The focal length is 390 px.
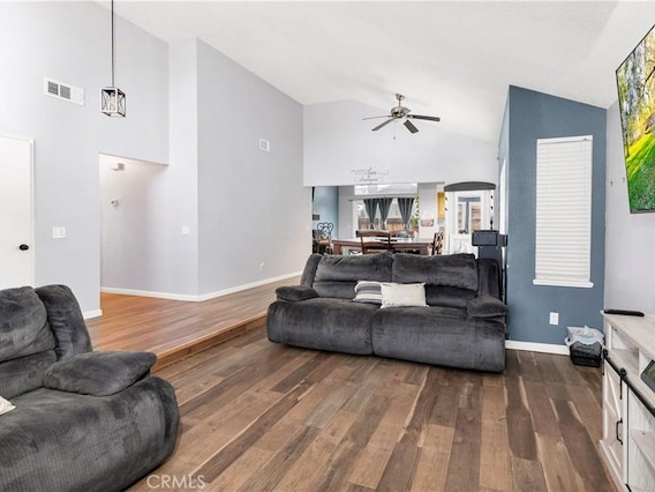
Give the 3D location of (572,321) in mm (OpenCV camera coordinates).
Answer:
(2356, 725, 3735)

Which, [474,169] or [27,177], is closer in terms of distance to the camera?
[27,177]

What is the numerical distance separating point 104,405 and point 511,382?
2.83 meters

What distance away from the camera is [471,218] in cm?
868

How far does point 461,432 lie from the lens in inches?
91.8

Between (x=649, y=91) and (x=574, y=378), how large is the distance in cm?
224

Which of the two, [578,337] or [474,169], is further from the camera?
[474,169]

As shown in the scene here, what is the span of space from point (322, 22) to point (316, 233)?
28.7ft

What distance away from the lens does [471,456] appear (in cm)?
208

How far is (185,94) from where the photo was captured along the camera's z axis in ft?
18.5

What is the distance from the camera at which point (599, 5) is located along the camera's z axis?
7.07 feet

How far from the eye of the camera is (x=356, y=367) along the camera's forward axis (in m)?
3.44

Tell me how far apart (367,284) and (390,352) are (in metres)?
0.84

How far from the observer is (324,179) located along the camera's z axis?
8508 mm

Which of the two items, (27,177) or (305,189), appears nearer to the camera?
(27,177)

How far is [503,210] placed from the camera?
16.0ft

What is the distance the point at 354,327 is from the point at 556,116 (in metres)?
2.77

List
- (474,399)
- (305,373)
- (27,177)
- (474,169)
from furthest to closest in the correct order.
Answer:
(474,169), (27,177), (305,373), (474,399)

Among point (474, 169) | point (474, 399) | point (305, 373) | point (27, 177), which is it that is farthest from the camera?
point (474, 169)

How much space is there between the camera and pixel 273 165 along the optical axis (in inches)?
297

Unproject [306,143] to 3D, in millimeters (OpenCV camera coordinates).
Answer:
(-471, -2253, 8621)

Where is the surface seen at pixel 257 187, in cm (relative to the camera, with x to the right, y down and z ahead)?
(-126, -105, 706)

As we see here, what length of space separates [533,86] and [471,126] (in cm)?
301
